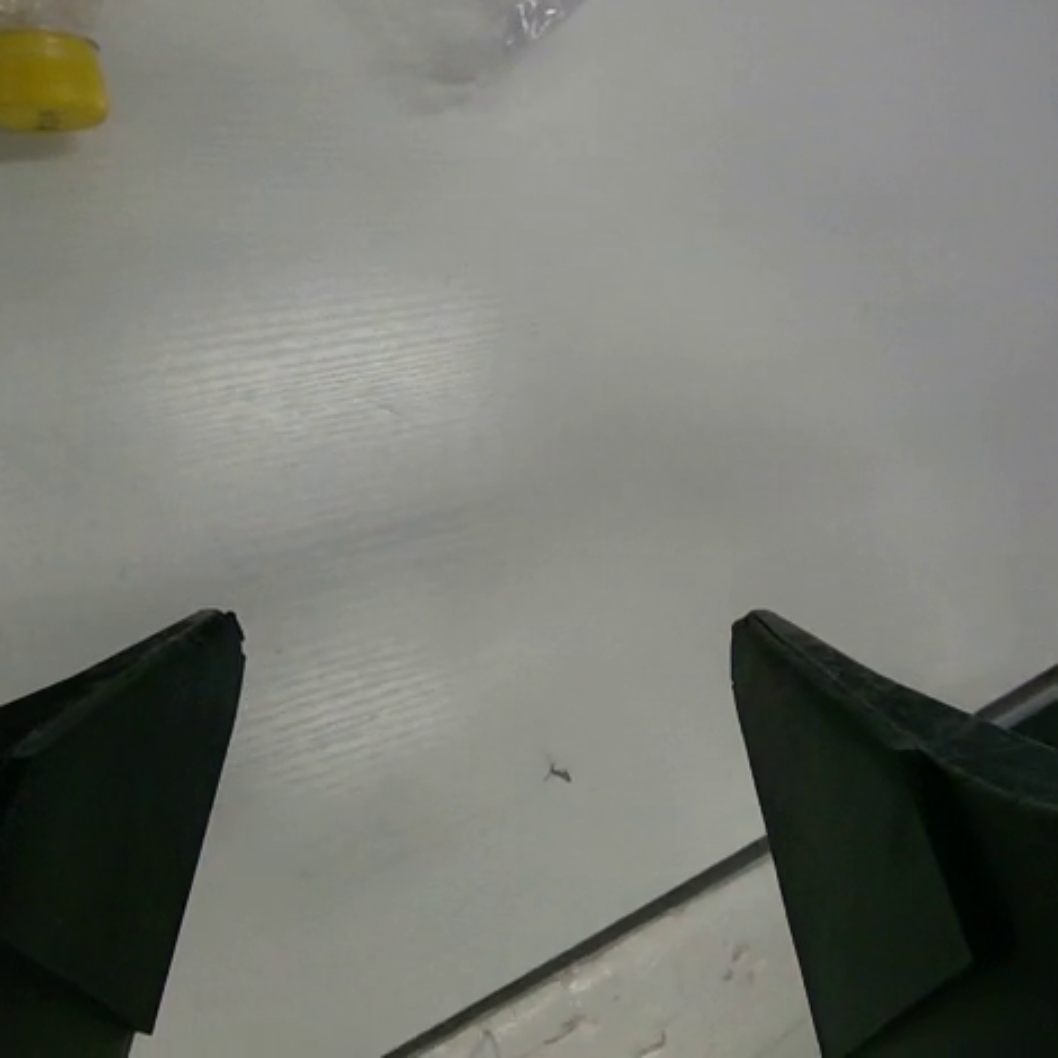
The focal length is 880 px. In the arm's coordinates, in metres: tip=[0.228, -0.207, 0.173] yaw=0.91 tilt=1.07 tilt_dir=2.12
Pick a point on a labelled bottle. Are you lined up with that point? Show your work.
Labelled bottle: at (32, 23)
Where the gripper would land if lowered straight down: (236, 614)
Error right in the image ≈ -0.066 m
Error up in the image ≈ 0.160 m
Image right, in the arm's axes = (cos(yaw), sin(yaw)) = (cos(0.91), sin(0.91)) = (0.614, 0.790)
Image up, in the arm's axes = (-sin(yaw), cos(yaw)) = (-0.790, 0.614)
Move = error right · image right + error up · image up = -0.066 · (0.614, 0.790) + 0.160 · (-0.790, 0.614) = (-0.167, 0.046) m
New position = tip + move = (0.228, -0.207) + (-0.167, 0.046) = (0.061, -0.161) m
Distance to move = √((-0.167)² + 0.046²) = 0.173 m
Lined up (within 0.02 m)? 0.173 ≥ 0.02, so no
